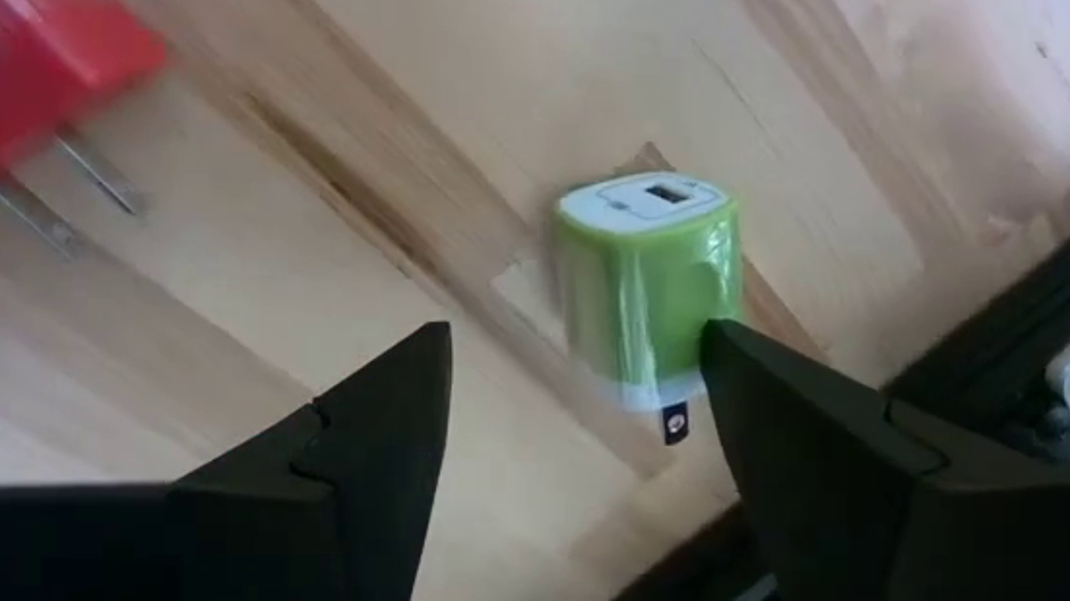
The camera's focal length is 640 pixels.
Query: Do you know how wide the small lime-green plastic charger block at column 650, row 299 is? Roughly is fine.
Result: 3 centimeters
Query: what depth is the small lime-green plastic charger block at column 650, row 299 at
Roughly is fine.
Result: 11 centimeters
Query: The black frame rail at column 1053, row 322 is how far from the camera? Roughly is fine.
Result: 15 centimeters
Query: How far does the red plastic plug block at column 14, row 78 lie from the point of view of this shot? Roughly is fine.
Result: 8 centimeters
